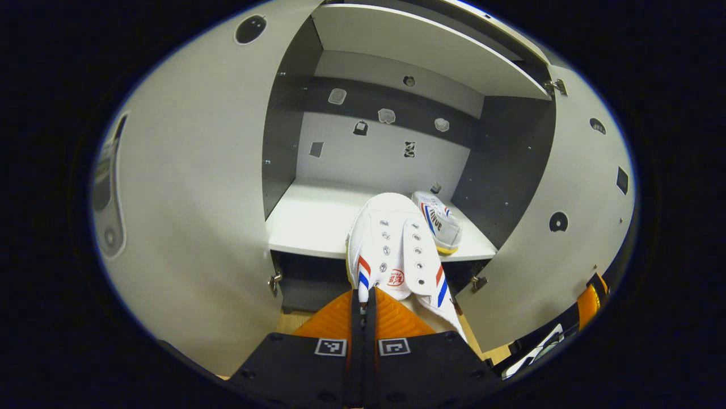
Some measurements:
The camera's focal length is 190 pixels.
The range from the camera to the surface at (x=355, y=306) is 104 mm.
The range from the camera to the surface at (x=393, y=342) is 60 mm.
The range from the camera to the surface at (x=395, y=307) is 104 mm.
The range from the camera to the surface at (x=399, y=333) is 75 mm.
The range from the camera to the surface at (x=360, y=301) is 111 mm.
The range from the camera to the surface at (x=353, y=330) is 79 mm.
